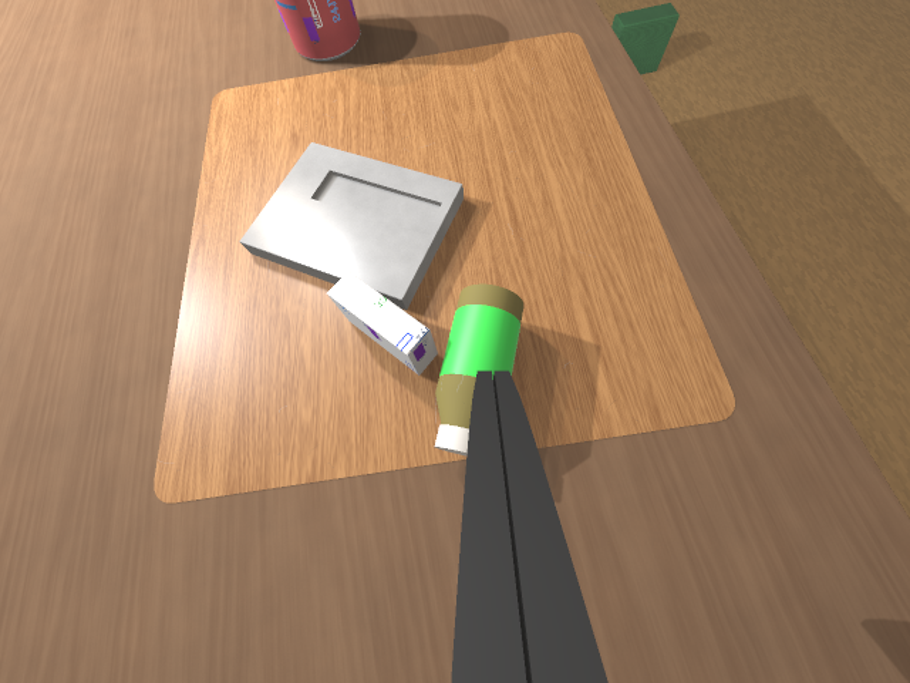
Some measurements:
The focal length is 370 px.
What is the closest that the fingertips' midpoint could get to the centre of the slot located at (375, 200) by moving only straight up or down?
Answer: about 20cm
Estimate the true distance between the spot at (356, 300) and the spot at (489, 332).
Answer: about 9cm
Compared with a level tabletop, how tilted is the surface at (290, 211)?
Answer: about 0 deg
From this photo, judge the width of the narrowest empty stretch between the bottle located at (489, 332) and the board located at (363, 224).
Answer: about 4cm
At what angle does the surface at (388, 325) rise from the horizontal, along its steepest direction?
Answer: about 0 deg
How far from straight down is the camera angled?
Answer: about 22 deg
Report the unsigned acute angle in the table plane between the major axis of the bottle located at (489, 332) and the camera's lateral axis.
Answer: about 77 deg
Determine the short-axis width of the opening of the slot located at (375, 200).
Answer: about 3cm
